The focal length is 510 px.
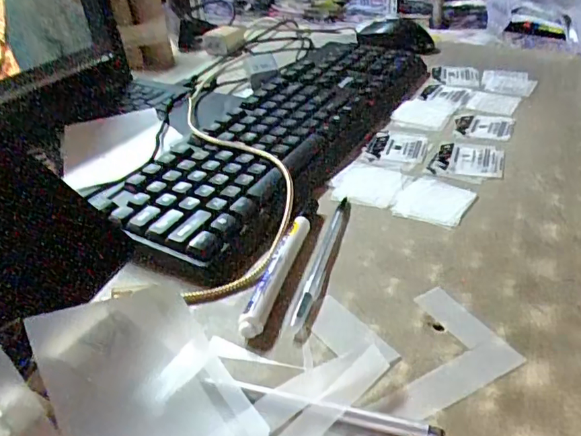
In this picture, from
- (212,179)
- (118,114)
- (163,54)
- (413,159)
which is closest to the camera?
(212,179)

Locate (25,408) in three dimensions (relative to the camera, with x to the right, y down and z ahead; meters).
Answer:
(-0.116, 0.083, 0.221)

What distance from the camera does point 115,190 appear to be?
415 mm

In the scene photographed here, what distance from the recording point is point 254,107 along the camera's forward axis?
522mm

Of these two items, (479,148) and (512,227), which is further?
(479,148)

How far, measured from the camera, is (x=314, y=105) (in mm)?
525

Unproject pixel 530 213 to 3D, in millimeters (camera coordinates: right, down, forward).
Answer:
(183, -3, 387)

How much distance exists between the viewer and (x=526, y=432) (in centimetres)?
23.7

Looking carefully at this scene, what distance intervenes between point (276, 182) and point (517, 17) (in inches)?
90.67

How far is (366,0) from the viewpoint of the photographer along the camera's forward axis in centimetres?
269.9

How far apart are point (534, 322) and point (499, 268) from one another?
5.1cm

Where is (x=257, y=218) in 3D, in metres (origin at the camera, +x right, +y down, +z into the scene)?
(-0.025, 0.000, 0.382)

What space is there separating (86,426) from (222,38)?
0.628 m

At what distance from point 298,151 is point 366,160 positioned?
0.069 meters

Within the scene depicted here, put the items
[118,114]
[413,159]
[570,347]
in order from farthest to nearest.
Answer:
[118,114] → [413,159] → [570,347]

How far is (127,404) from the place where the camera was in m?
0.247

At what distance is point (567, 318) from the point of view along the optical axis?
29.3cm

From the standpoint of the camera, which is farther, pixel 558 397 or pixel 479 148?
pixel 479 148

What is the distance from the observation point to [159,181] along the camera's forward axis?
0.412m

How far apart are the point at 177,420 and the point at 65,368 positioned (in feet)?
0.195

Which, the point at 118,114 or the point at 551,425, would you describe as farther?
the point at 118,114

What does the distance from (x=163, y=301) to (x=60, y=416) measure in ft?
0.275

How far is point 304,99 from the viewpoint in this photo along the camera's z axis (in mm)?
533
